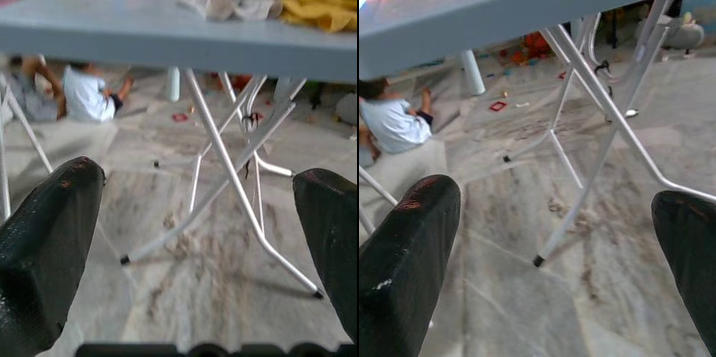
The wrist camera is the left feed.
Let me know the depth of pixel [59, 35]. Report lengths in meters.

0.393

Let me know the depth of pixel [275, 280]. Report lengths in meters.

0.926

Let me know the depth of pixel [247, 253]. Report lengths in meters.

1.000

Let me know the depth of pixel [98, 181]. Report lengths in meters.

0.095

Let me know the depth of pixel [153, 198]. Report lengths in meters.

1.195

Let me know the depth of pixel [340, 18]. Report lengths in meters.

0.356

